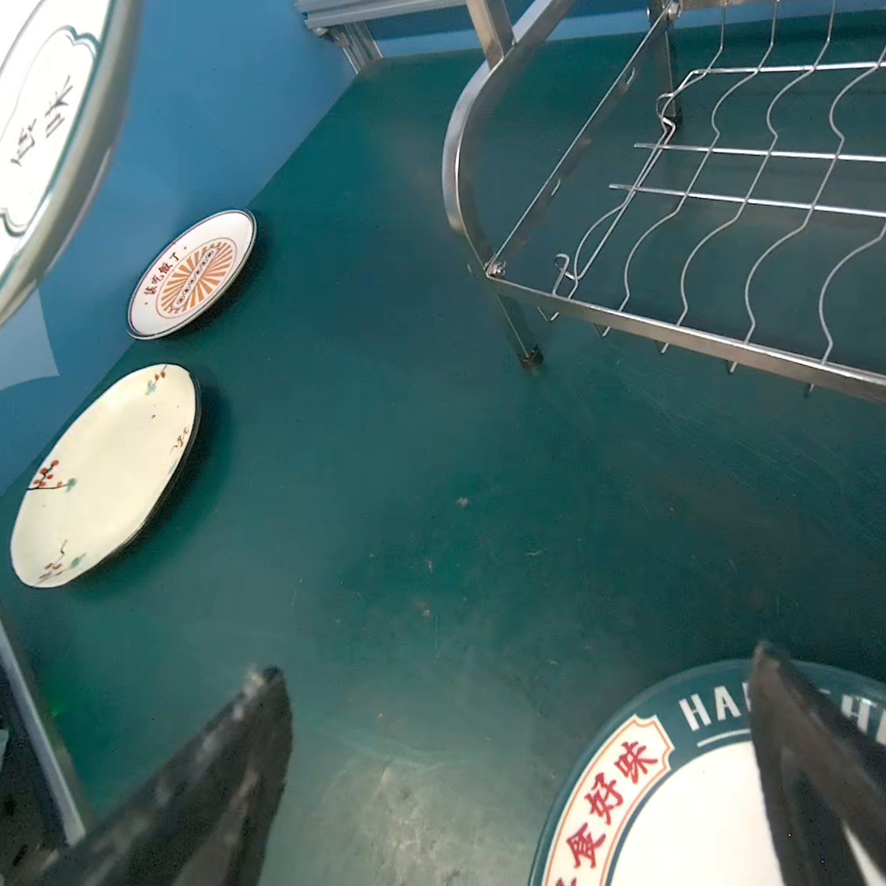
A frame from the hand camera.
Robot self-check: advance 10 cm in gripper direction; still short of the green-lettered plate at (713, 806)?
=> No
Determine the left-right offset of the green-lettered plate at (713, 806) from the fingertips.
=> Maybe 8 cm to the right.
